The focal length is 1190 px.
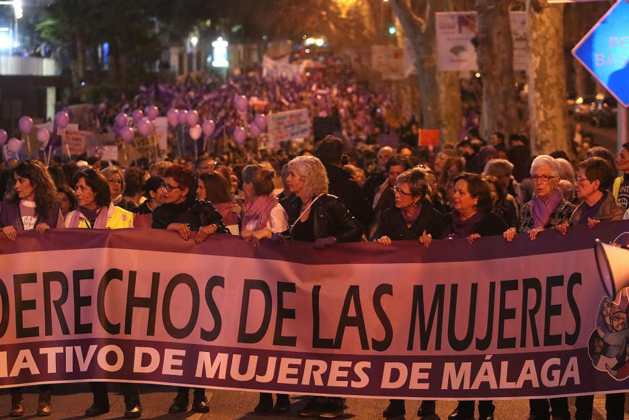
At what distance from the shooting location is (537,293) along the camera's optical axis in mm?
7589

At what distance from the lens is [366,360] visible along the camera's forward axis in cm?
777

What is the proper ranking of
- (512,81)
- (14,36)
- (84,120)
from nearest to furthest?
(512,81) < (84,120) < (14,36)

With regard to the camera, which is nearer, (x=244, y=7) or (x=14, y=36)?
(x=244, y=7)

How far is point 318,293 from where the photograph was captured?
311 inches

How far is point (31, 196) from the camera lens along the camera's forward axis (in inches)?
340

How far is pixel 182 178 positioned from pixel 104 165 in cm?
1035

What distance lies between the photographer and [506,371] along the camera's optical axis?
24.7ft

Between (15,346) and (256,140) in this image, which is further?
(256,140)

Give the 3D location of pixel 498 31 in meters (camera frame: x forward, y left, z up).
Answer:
(24.77, -3.85, 3.73)

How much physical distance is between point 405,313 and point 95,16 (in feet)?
233

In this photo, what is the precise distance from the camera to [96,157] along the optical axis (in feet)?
64.7

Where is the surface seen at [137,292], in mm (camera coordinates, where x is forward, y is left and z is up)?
(8015, 1195, -557)

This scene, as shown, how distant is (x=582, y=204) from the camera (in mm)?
7953

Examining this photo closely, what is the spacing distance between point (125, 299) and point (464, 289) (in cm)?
228

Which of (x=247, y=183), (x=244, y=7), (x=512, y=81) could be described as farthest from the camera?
(x=244, y=7)

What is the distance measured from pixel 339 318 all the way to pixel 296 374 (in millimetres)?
463

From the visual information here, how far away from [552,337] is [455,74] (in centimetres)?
2698

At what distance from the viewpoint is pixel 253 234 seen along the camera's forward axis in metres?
7.93

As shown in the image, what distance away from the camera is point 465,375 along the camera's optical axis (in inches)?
299

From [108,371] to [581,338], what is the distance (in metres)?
3.10

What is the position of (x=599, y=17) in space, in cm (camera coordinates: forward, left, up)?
(4991, -1197, 811)
